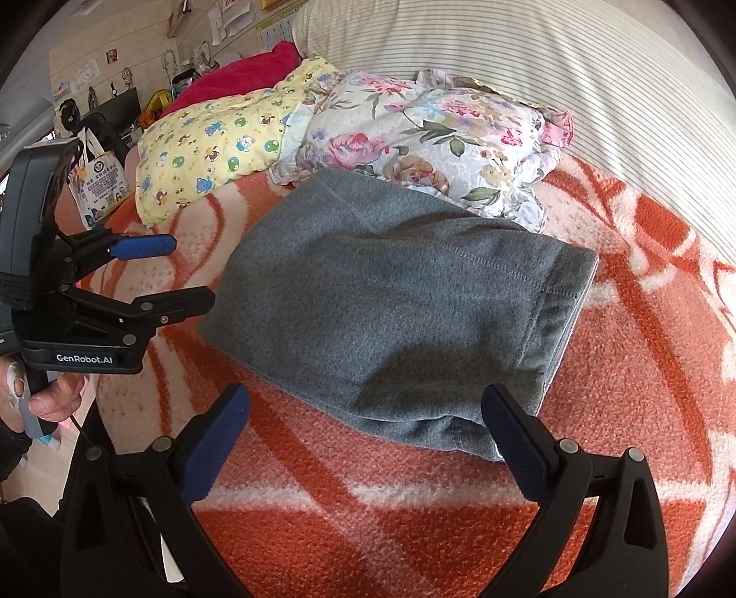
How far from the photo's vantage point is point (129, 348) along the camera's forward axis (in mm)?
94

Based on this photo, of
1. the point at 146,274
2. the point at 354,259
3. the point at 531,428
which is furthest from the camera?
the point at 146,274

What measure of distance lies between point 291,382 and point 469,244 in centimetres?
16.5

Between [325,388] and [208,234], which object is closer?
[325,388]

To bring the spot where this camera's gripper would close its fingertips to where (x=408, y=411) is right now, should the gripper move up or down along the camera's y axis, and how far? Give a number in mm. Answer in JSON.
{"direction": "down", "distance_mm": 27}

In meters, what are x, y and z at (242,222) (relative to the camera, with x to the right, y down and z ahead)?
(-0.189, -0.124, 0.397)

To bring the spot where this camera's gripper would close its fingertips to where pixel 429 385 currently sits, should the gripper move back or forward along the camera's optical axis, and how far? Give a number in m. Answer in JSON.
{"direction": "forward", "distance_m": 0.039}

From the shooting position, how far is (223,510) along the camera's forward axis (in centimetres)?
16.2

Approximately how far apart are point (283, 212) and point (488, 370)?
24.3 centimetres

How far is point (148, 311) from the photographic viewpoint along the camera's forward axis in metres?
0.116

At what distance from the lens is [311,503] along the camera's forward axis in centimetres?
16.8

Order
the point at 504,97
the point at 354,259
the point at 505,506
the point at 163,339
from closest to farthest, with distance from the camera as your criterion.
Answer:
the point at 505,506 < the point at 354,259 < the point at 163,339 < the point at 504,97

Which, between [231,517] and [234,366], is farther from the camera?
[234,366]

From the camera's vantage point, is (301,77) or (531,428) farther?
(301,77)

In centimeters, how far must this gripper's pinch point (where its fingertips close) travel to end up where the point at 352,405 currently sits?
5.5

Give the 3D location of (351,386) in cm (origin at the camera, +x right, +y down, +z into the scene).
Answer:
(-0.9, 5.6, 18.5)

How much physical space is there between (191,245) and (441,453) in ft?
1.464

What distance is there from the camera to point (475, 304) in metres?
0.195

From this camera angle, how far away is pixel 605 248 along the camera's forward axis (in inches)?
10.44

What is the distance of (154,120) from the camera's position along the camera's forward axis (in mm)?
1375

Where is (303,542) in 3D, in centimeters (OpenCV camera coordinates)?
(-4.5, 17.4, 14.8)

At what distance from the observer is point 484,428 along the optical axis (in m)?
0.147

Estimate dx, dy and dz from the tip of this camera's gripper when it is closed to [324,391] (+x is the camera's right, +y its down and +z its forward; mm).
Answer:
(-28, 22, 52)

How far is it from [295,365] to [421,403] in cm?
9.3

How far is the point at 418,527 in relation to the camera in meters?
0.147

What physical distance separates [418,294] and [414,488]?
14.8 cm

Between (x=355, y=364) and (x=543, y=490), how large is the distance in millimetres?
150
